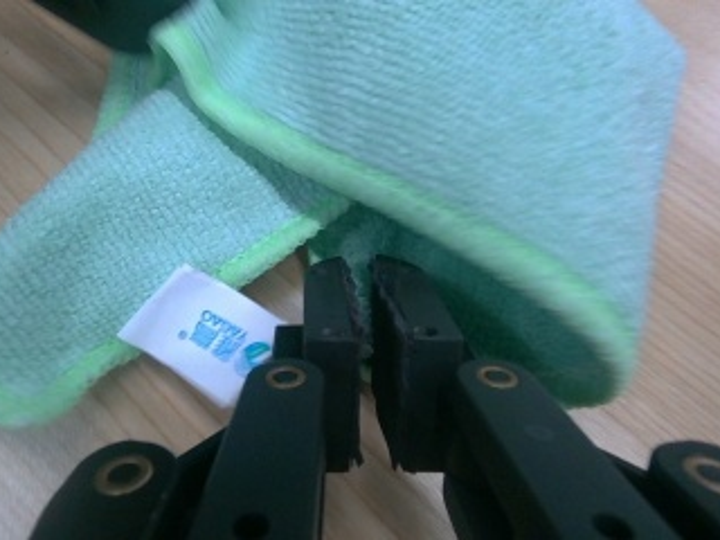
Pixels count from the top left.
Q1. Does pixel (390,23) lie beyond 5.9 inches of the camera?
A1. no

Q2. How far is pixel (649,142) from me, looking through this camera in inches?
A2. 3.4 inches

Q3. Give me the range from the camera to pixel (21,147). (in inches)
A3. 5.1 inches

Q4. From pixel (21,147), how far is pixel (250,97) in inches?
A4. 3.4 inches

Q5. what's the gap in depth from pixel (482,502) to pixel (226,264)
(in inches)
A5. 1.0 inches

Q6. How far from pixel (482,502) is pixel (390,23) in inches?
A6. 2.9 inches

